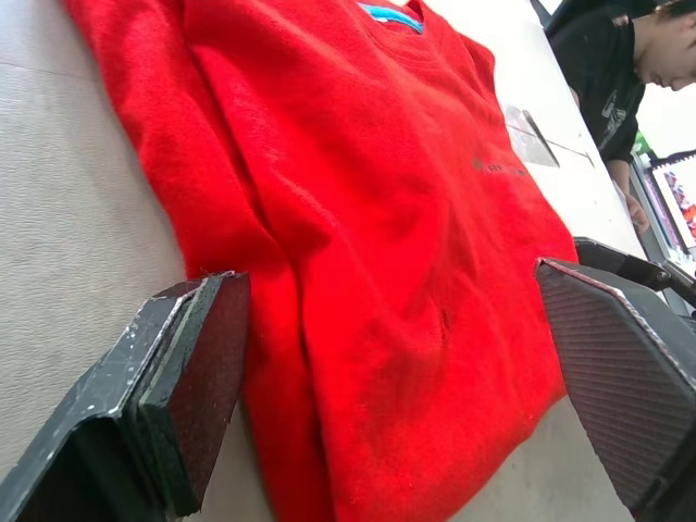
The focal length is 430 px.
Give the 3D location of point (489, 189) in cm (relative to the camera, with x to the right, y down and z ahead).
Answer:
(6.8, -3.3, 20.8)

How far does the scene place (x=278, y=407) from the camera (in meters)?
0.092

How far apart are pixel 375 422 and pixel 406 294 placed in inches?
1.34

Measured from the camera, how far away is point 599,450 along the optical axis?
0.075 m

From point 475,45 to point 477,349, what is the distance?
0.210m

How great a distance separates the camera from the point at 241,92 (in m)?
0.113

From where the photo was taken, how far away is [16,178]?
8.9 centimetres

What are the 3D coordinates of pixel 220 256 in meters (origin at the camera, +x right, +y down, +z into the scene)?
(-0.030, -0.001, 0.099)

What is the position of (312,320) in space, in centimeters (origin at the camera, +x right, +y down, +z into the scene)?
(-0.8, 1.4, 9.8)

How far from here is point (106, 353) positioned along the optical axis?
0.063 m

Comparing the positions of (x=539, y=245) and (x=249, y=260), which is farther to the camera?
(x=539, y=245)

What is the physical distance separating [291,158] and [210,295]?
2.04 inches

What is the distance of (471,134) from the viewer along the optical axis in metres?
0.211

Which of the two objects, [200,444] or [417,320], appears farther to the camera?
[417,320]

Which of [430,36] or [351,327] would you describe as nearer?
[351,327]

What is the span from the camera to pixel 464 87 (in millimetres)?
223

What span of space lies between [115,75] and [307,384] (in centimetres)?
8.6

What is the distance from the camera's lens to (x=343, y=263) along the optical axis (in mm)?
105

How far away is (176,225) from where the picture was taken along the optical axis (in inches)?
3.91

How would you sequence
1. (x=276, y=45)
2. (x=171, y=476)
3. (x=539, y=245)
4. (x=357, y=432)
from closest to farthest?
(x=171, y=476) < (x=357, y=432) < (x=276, y=45) < (x=539, y=245)

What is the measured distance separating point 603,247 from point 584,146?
36.0cm

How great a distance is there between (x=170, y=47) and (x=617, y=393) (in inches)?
4.80

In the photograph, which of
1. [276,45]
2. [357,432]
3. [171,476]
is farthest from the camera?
[276,45]
